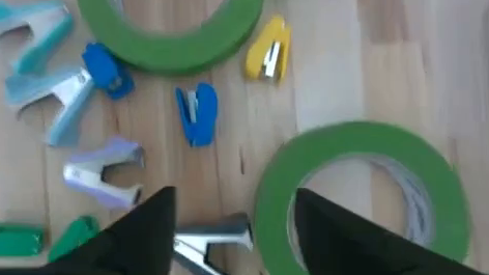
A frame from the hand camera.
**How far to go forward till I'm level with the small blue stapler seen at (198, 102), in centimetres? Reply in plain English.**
Measured along the approach axis, the fingertips are short of the small blue stapler seen at (198, 102) by 11.0 cm.

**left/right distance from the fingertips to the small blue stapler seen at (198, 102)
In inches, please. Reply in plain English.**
Measured sideways from the fingers, the position of the small blue stapler seen at (198, 102) is 0.6 in left.

